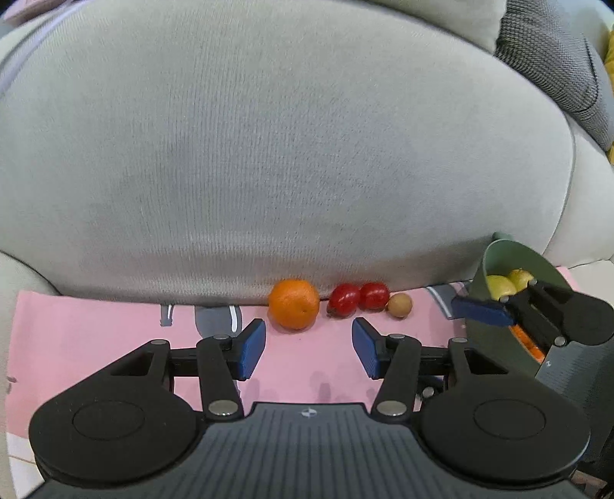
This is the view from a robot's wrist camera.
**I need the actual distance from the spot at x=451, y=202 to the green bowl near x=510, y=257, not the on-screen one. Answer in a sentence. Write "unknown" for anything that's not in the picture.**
Taking depth into account, the spot at x=451, y=202 and the green bowl near x=510, y=257 are 13.1 cm apart.

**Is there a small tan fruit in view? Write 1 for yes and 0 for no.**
1

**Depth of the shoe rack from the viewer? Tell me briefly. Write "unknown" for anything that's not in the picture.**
unknown

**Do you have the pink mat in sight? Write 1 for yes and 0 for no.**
1

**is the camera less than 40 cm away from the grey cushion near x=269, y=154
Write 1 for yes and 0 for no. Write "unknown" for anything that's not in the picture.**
1

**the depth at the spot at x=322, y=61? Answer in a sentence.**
The z-distance from the camera to the spot at x=322, y=61 is 17.3 cm.

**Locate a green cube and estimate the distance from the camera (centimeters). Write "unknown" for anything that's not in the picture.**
unknown

